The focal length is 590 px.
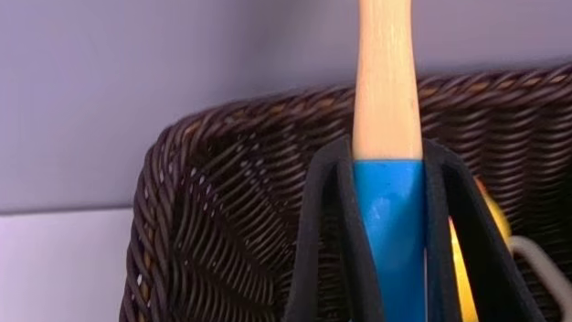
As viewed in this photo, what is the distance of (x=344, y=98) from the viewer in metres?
0.238

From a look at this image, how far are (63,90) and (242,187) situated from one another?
89mm

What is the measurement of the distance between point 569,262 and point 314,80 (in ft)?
0.510

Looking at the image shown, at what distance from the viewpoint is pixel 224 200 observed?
0.260 meters

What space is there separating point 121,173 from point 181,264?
111 millimetres

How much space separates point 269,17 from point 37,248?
0.212m

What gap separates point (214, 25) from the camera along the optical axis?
23.0 centimetres

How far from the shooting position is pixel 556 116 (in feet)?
0.770

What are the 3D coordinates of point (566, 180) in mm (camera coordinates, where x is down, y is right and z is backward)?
(9, 133, -268)

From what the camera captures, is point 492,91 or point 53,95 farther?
point 53,95

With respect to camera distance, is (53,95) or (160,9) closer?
(160,9)

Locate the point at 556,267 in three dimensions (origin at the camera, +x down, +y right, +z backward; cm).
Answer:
(5.2, 13.3, -27.8)

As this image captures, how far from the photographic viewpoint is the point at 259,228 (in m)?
0.279

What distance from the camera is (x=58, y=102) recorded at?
27.3 cm

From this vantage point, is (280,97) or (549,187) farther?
(549,187)

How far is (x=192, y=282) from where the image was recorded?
0.750ft

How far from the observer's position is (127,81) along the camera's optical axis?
0.850 feet

